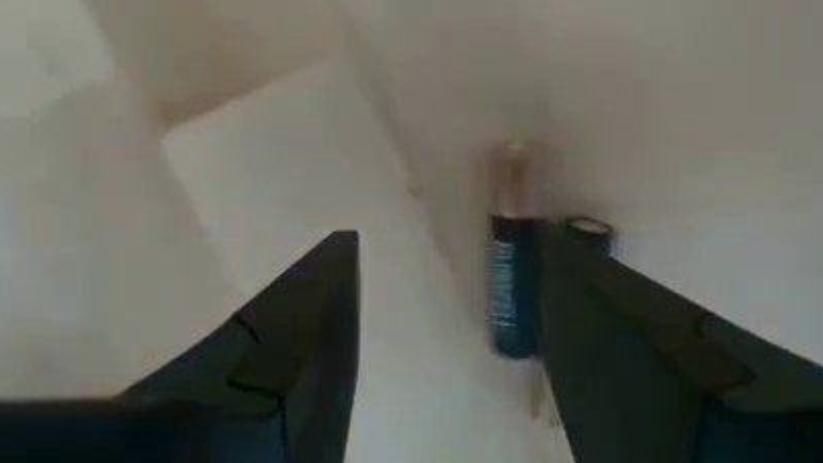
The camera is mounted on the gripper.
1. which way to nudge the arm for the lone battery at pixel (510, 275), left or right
right
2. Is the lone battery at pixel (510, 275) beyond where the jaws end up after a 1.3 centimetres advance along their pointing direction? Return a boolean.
true
